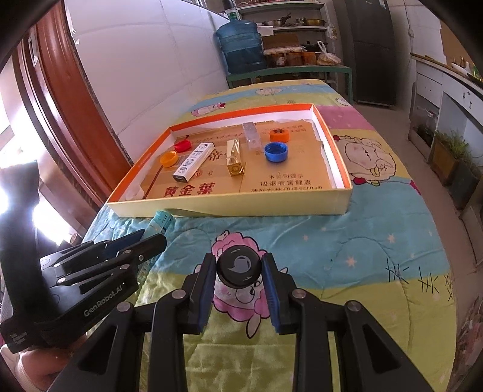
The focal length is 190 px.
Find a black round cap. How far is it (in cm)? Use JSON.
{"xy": [238, 266], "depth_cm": 11.0}
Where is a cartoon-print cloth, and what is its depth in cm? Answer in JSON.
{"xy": [379, 255], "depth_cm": 12.2}
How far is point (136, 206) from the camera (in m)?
0.205
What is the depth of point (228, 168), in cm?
22.1
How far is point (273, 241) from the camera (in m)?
0.157
